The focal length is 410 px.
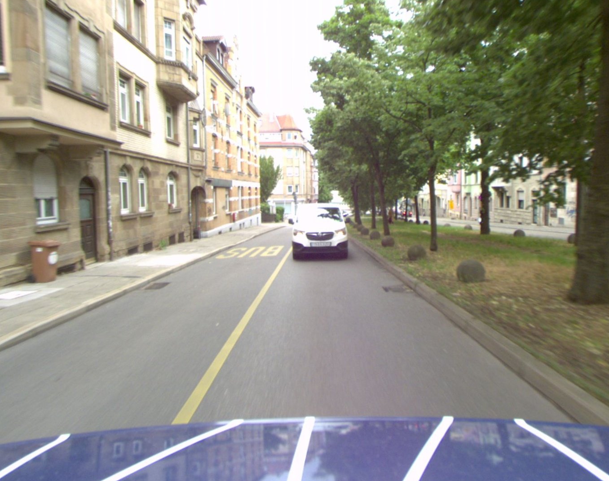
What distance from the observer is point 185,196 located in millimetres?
20054

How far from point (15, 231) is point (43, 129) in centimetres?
229

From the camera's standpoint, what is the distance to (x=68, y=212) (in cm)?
1070

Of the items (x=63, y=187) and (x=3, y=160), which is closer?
(x=3, y=160)

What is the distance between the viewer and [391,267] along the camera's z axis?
11177 millimetres

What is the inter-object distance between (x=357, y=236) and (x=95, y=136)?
51.7ft

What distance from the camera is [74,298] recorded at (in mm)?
8252

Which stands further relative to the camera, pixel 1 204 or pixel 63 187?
pixel 63 187

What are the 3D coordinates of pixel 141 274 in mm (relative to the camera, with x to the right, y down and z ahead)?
(-4449, 878, 11260)

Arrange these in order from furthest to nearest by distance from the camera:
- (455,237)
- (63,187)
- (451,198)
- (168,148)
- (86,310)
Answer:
(451,198), (455,237), (168,148), (63,187), (86,310)

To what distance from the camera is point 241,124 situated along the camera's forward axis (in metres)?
34.2

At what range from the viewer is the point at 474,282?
23.2ft

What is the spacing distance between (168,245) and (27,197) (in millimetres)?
8556

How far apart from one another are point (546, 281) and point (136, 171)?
42.9 feet

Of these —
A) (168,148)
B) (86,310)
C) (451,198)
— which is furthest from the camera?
(451,198)

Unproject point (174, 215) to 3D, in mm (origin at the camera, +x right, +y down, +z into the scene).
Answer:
(-5937, -1173, 18549)

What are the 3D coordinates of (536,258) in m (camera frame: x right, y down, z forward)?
(6.98, 0.49, 12.28)

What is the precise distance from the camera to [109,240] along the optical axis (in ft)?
41.5

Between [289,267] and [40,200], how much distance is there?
6.54 meters

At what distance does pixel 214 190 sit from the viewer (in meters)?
26.0

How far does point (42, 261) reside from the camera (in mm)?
8986

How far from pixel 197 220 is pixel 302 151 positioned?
53.6m
